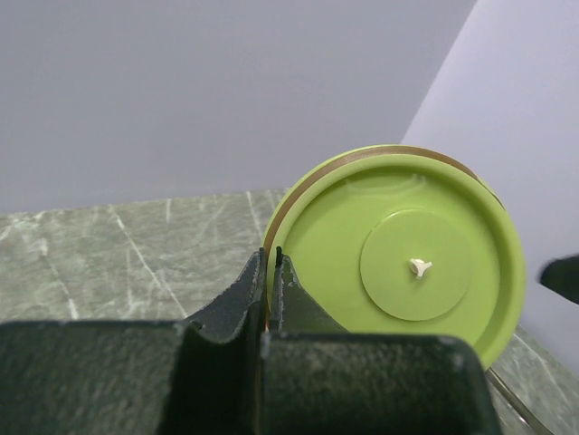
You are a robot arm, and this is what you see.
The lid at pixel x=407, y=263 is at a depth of 14.9 centimetres.
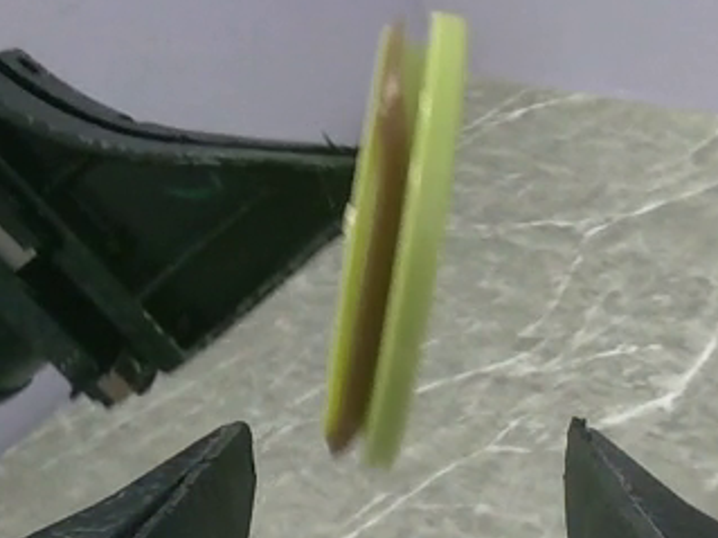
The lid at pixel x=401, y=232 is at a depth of 17.6 centimetres.
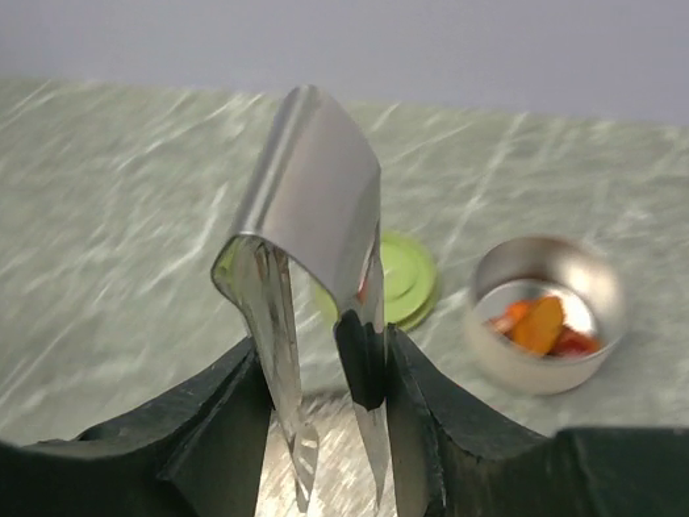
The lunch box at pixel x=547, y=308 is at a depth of 39.8 centimetres.
